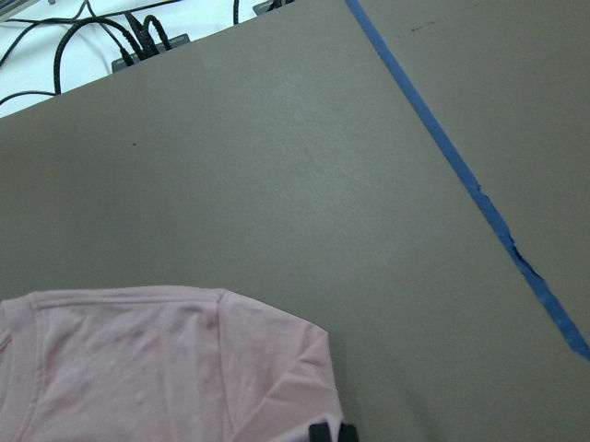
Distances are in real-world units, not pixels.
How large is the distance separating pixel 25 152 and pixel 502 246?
36.5cm

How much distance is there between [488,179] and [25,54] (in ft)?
1.81

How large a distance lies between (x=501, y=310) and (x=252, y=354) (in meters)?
0.16

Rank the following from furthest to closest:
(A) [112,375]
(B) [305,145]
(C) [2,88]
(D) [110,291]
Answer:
1. (C) [2,88]
2. (B) [305,145]
3. (D) [110,291]
4. (A) [112,375]

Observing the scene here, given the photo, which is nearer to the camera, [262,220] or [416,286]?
[416,286]

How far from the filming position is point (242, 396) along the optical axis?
256mm

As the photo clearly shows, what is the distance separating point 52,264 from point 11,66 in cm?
35.9

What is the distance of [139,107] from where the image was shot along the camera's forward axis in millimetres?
349

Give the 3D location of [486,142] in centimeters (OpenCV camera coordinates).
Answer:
(13.8, -5.6, 31.0)

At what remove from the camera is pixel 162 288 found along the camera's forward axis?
287 millimetres

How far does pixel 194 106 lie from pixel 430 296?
0.758 feet

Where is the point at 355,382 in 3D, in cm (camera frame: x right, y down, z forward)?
(3.5, 9.8, 25.5)

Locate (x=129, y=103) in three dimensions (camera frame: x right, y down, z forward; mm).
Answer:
(-137, -96, 351)

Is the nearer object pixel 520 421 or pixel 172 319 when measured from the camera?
pixel 520 421

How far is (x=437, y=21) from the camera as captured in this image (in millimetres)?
357

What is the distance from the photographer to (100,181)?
325 millimetres

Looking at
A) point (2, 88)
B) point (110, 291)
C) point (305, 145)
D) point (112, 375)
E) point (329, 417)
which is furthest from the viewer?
point (2, 88)

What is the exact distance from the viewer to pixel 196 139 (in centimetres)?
33.2

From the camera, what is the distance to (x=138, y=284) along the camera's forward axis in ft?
0.95

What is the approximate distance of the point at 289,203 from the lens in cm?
30.4

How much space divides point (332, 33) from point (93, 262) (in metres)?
0.26

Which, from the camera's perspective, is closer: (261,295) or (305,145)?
(261,295)

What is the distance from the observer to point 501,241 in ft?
0.92
